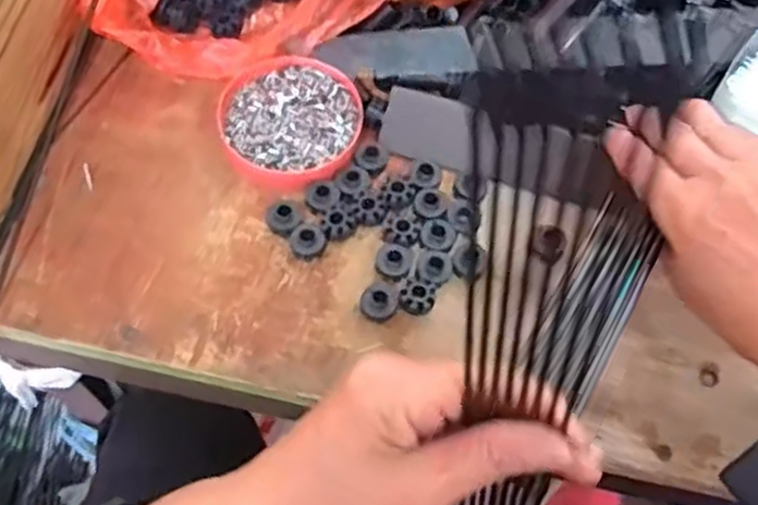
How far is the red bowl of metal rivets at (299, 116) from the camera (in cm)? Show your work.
Endpoints: (216, 124), (362, 124)
True size: about 8.4 cm
Size in the image = 362 - 216 = 146 px
Focal length: about 770 px
Distance = focal length * true size / size in the image = 770 * 8.4 / 146 = 44.3 cm
